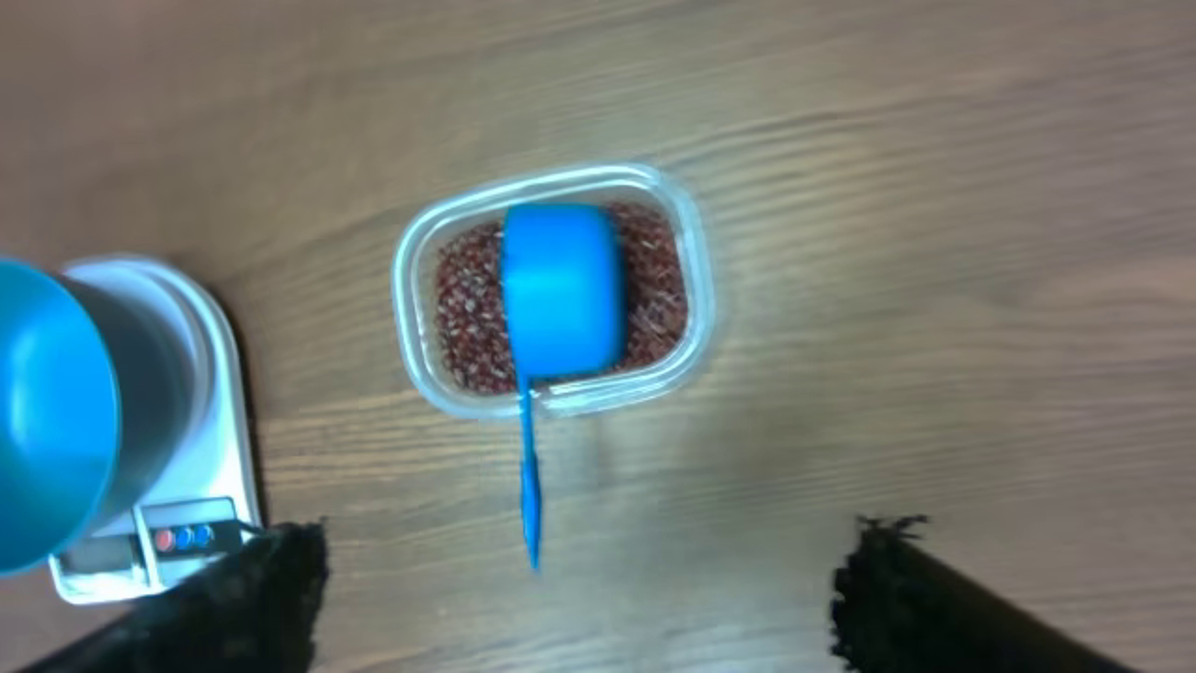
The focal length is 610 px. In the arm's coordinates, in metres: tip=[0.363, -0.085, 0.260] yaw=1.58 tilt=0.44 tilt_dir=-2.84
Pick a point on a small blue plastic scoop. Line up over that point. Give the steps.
Small blue plastic scoop: at (563, 264)
Going straight down, the gripper lands at: (651, 402)
Error right in the image ~ -0.036 m
Error up in the image ~ 0.064 m
Image right, in the arm's axes = (cos(yaw), sin(yaw)) = (cos(1.58), sin(1.58)) = (-0.009, 1.000)
Image up, in the arm's axes = (-sin(yaw), cos(yaw)) = (-1.000, -0.009)
Move = error right * image right + error up * image up = -0.036 * (-0.009, 1.000) + 0.064 * (-1.000, -0.009) = (-0.064, -0.037) m
Goal = tip + move = (0.363, -0.085) + (-0.064, -0.037) = (0.299, -0.122) m
Distance to move = sqrt((-0.064)**2 + (-0.037)**2) = 0.074 m
Lined up to begin with (within 0.02 m)? 0.074 >= 0.02, so no
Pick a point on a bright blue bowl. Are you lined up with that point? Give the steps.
Bright blue bowl: at (94, 395)
Going straight down, the gripper lands at: (651, 402)
Error right in the image ~ -0.342 m
Error up in the image ~ -0.005 m
Image right, in the arm's axes = (cos(yaw), sin(yaw)) = (cos(1.58), sin(1.58)) = (-0.009, 1.000)
Image up, in the arm's axes = (-sin(yaw), cos(yaw)) = (-1.000, -0.009)
Move = error right * image right + error up * image up = -0.342 * (-0.009, 1.000) + (-0.005) * (-1.000, -0.009) = (0.008, -0.342) m
Goal = tip + move = (0.363, -0.085) + (0.008, -0.342) = (0.371, -0.427) m
Distance to move = sqrt(0.008**2 + (-0.342)**2) = 0.342 m
Lined up (within 0.02 m)? 0.342 >= 0.02, so no
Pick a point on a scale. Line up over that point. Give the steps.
Scale: at (189, 524)
Going straight down, the gripper lands at: (651, 402)
Error right in the image ~ -0.300 m
Error up in the image ~ -0.091 m
Image right, in the arm's axes = (cos(yaw), sin(yaw)) = (cos(1.58), sin(1.58)) = (-0.009, 1.000)
Image up, in the arm's axes = (-sin(yaw), cos(yaw)) = (-1.000, -0.009)
Move = error right * image right + error up * image up = -0.300 * (-0.009, 1.000) + (-0.091) * (-1.000, -0.009) = (0.094, -0.299) m
Goal = tip + move = (0.363, -0.085) + (0.094, -0.299) = (0.457, -0.384) m
Distance to move = sqrt(0.094**2 + (-0.299)**2) = 0.313 m
Lined up to begin with (within 0.02 m)? 0.313 >= 0.02, so no
